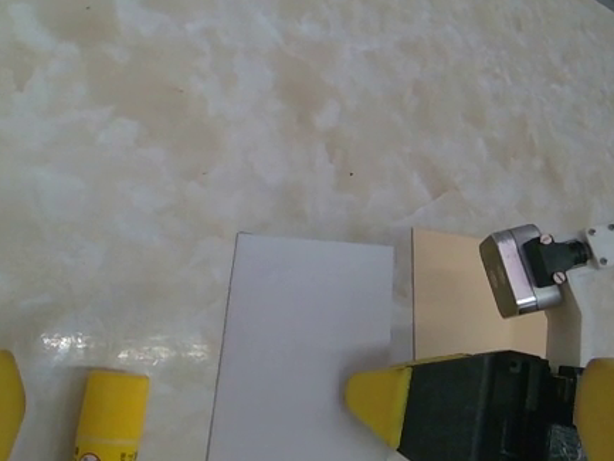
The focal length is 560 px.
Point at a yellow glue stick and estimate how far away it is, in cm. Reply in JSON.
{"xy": [111, 426], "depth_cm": 22.1}
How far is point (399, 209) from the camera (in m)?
0.374
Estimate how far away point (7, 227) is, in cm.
23.2
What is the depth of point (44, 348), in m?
0.232
